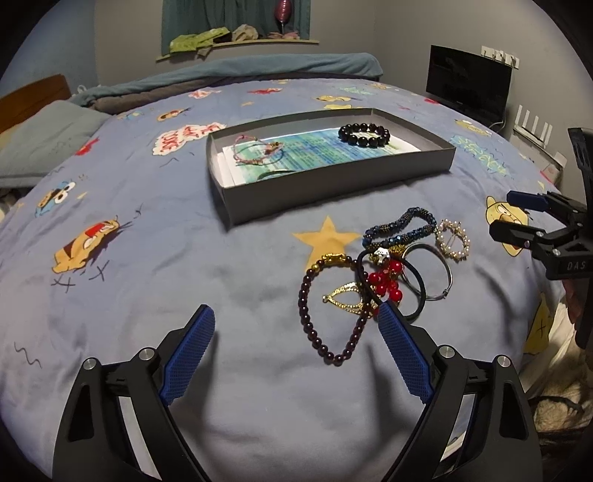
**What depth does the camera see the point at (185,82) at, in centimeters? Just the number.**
82.1

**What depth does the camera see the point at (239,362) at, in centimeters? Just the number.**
11.6

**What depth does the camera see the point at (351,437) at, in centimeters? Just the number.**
8.9

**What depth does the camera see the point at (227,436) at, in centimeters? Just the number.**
8.6

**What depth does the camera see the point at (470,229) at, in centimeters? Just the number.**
18.1

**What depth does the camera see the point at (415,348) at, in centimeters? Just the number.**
7.2

